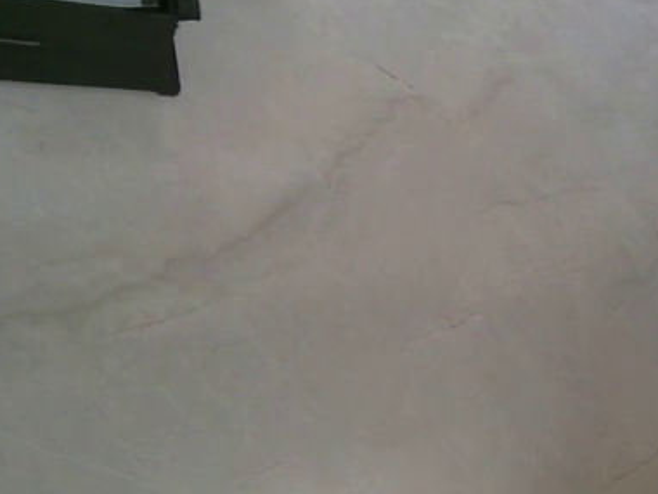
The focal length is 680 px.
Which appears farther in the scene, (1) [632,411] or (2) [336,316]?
(1) [632,411]

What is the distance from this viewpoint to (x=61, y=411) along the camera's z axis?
19.5 centimetres

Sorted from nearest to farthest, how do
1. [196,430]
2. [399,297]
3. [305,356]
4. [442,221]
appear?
[196,430]
[305,356]
[399,297]
[442,221]

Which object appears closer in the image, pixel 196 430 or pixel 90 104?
pixel 196 430

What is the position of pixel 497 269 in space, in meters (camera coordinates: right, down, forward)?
(0.069, 0.009, 0.277)

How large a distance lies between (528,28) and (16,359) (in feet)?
0.939

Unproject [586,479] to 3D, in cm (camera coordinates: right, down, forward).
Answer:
(9.8, 8.8, 24.9)

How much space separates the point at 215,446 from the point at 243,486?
1.5 cm

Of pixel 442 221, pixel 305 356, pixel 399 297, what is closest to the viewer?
pixel 305 356

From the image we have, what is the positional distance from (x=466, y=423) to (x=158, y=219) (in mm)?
130

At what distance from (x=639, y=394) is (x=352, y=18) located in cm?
20.4

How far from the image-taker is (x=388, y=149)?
0.281 meters

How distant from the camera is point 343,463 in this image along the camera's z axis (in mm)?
218

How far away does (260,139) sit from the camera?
0.260m

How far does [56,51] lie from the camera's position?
22.1 cm

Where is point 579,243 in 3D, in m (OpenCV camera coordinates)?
(0.112, -0.002, 0.300)

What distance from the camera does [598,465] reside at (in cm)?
25.4

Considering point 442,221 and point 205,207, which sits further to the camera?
point 442,221

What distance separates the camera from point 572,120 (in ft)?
1.097

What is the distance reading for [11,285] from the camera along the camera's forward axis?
20.5cm

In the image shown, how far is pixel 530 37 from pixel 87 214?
24.1 cm

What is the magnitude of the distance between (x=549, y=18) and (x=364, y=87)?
136 millimetres

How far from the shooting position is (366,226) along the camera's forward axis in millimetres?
261
